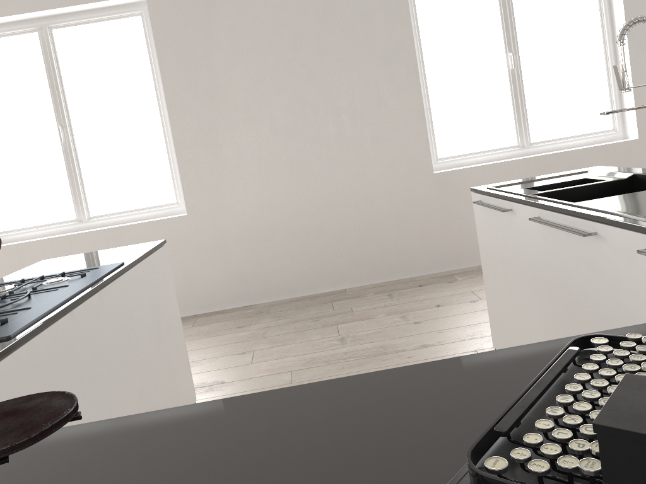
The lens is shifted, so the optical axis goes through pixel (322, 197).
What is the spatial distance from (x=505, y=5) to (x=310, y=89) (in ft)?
5.91

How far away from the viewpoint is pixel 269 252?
4602 mm

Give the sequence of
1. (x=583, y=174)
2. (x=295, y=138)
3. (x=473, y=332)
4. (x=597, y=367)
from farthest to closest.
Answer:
1. (x=295, y=138)
2. (x=473, y=332)
3. (x=583, y=174)
4. (x=597, y=367)

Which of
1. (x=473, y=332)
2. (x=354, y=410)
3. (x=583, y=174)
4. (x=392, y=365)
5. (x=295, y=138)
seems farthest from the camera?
(x=295, y=138)

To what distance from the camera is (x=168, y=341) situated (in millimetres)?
2362

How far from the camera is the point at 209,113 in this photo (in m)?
4.48

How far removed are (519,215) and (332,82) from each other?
2.70 metres

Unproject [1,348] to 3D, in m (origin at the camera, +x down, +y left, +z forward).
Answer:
(0.32, 0.68, 1.18)

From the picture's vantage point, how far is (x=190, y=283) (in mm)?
4595

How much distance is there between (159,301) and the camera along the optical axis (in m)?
2.34

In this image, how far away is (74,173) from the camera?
4634 mm

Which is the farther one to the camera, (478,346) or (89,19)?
(89,19)

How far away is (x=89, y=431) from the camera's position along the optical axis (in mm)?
711

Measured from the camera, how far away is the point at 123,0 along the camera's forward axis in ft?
14.6

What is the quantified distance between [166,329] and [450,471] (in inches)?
80.3

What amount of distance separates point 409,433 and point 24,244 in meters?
4.66

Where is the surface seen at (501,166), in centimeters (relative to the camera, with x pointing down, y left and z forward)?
(-26, -148, 462)

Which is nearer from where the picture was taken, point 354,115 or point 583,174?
point 583,174

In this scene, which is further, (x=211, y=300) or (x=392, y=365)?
(x=211, y=300)

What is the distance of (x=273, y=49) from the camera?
14.6 feet

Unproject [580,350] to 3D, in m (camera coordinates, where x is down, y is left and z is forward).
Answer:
(0.19, -0.32, 0.69)

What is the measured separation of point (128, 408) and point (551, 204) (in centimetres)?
152

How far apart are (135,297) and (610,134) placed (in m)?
4.30
